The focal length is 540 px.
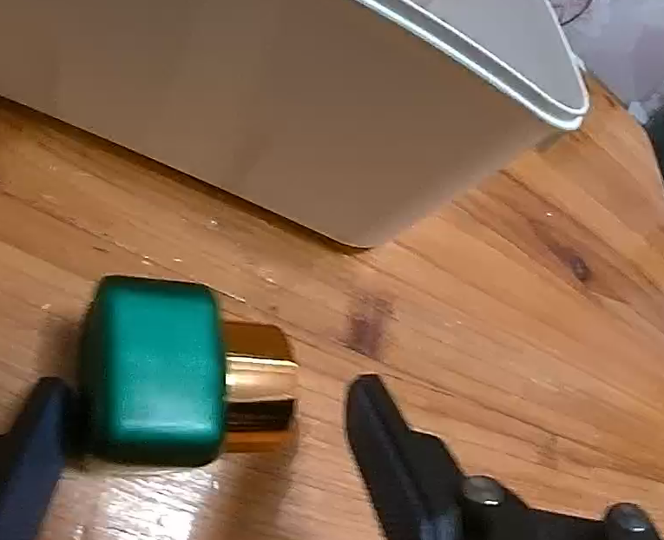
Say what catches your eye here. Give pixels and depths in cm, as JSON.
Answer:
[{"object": "bench", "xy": [465, 329], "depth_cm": 18.7}, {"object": "green bottle", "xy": [157, 381], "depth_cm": 9.1}]

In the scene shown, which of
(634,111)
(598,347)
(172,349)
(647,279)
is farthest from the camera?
(634,111)

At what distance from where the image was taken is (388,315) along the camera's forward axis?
0.561 feet

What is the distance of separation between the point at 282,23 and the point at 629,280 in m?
0.260

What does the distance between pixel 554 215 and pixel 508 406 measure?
0.376ft

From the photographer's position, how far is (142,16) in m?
0.100

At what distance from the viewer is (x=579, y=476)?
0.190 m

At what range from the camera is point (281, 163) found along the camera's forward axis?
138 millimetres

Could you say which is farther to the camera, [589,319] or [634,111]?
[634,111]

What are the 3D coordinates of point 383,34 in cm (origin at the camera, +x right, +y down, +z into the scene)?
(1.2, -4.5, 9.7)

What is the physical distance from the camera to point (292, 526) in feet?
0.415

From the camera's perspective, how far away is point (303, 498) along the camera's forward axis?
131 mm

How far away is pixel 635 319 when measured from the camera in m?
0.262

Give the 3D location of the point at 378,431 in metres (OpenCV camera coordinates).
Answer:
(0.010, 0.030, 0.098)

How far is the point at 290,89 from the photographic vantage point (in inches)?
4.51

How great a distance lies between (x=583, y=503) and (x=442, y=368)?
0.093 meters

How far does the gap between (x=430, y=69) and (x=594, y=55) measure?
143.4 cm

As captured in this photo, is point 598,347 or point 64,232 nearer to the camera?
point 64,232
